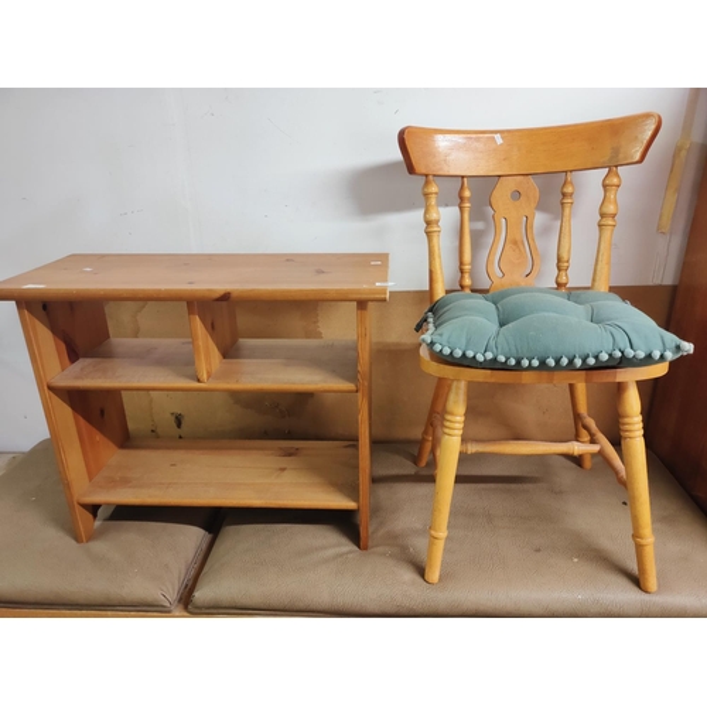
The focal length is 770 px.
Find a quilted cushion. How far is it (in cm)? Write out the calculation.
Location: (545, 330)
Opposite edges: (417, 324), (692, 347)
Span in pixels = √((692 - 417)² + (347 - 324)²) = 276 px
Actual span ≈ 41.1 cm
Depth = focal length · actual span / span in pixels = 770 · 41.1 / 276 = 114.7 cm
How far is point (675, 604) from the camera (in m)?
1.249
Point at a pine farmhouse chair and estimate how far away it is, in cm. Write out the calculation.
Location: (535, 313)
Opposite edges: (518, 130), (645, 588)
Span in pixels = √((645 - 518)² + (588 - 130)²) = 475 px
Actual span ≈ 77.1 cm
Depth = focal length · actual span / span in pixels = 770 · 77.1 / 475 = 125.0 cm
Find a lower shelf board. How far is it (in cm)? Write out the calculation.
Location: (228, 474)
Opposite edges: (78, 497), (358, 474)
Span in pixels = √((358 - 78)² + (497 - 474)²) = 281 px
Actual span ≈ 52.8 cm
Depth = focal length · actual span / span in pixels = 770 · 52.8 / 281 = 144.7 cm
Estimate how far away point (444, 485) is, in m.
1.260
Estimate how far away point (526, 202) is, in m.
1.436
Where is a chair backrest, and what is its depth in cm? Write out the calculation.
Location: (522, 190)
Opposite edges: (426, 212), (646, 153)
Span in pixels = √((646 - 426)² + (212 - 153)²) = 228 px
Actual span ≈ 41.7 cm
Depth = focal length · actual span / span in pixels = 770 · 41.7 / 228 = 140.8 cm
